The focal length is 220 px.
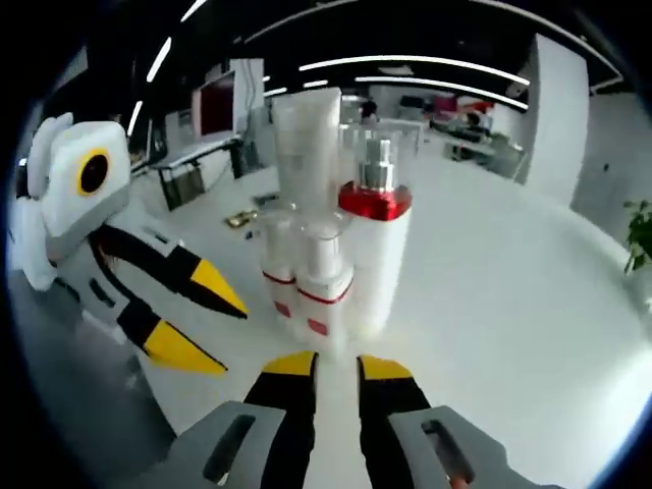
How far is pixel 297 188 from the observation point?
0.14m

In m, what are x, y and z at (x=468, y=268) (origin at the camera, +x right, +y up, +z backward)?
(0.175, -0.018, -0.257)

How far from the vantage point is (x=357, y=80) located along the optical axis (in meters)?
3.53

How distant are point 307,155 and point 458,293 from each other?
0.21 m

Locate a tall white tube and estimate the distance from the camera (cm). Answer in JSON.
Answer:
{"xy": [306, 143], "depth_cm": 12.1}

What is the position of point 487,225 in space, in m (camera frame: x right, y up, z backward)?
(0.294, 0.058, -0.355)

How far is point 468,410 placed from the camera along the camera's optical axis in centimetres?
11.8

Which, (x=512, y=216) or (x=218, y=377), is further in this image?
(x=512, y=216)

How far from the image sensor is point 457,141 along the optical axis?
202.4 cm

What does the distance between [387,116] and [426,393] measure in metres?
4.86

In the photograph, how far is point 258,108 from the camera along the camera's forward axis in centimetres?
299.7

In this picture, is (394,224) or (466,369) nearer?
(394,224)

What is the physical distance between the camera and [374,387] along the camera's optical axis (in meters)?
0.07

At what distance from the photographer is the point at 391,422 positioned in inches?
1.98

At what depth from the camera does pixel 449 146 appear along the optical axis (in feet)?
6.41

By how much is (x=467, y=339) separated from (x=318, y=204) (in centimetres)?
18.4

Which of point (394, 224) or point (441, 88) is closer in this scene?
point (394, 224)

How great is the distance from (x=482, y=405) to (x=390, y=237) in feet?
0.54
